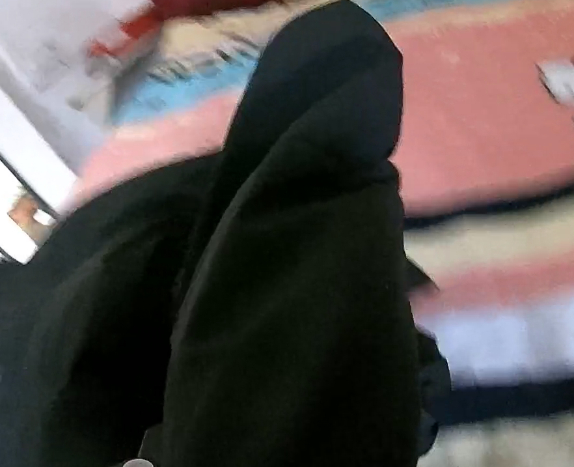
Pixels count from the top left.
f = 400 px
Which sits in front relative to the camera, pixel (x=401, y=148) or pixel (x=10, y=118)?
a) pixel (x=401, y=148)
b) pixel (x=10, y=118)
a
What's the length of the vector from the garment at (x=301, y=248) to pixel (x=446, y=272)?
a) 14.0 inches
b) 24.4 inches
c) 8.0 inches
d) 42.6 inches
c
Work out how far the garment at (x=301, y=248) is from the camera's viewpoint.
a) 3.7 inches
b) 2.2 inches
a
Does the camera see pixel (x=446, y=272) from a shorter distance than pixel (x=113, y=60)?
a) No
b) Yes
b
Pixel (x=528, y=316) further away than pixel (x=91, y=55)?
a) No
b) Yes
a
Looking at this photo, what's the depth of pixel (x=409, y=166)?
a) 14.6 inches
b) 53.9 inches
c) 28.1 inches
a
